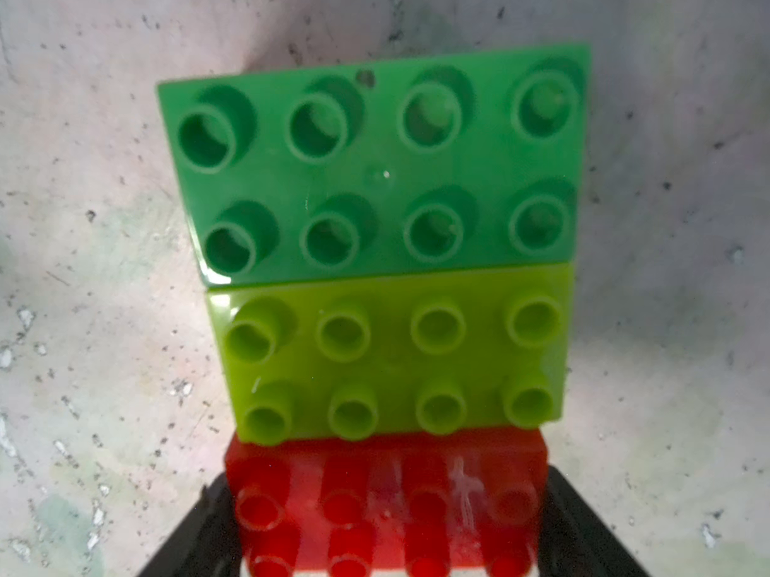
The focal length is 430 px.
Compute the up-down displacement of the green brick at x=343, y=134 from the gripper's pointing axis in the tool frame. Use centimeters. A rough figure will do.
Up by 7 centimeters.
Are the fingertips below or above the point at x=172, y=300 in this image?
Below.
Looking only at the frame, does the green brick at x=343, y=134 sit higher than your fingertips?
Yes.
